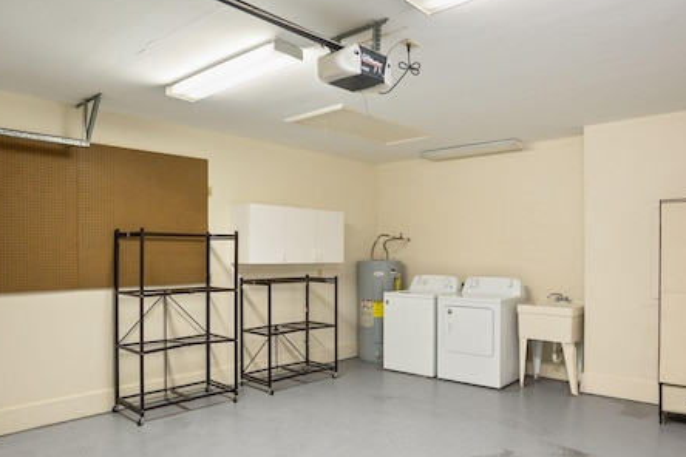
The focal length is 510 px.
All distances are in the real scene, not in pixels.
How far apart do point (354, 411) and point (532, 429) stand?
4.60ft

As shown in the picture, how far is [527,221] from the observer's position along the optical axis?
5474 mm

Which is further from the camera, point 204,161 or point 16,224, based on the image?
point 204,161

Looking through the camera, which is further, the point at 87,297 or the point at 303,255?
the point at 303,255

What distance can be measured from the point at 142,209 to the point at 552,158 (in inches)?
158

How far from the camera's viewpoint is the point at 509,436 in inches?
139

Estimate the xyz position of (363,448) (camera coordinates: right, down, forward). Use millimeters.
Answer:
(142, 1475, 3349)

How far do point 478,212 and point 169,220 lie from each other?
3.34 meters

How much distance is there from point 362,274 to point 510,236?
5.95 feet

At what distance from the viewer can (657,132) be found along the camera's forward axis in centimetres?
427

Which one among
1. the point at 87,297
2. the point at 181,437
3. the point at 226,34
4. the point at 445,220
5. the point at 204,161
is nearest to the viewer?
the point at 226,34

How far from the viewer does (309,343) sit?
587cm

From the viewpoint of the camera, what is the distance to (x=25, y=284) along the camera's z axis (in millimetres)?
3948

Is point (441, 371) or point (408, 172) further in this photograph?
point (408, 172)

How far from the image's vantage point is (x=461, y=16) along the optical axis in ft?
8.23

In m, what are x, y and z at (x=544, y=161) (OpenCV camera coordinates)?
(2.13, -0.70, 5.33)

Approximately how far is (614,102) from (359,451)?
3.22m

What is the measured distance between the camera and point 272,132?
5.11 meters

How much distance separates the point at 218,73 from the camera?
3305 mm

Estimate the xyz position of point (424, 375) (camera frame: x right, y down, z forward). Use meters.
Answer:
(0.87, 1.58, 5.34)

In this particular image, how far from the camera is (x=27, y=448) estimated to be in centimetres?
350

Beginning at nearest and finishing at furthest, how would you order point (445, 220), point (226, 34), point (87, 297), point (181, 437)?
1. point (226, 34)
2. point (181, 437)
3. point (87, 297)
4. point (445, 220)

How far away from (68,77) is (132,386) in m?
2.52
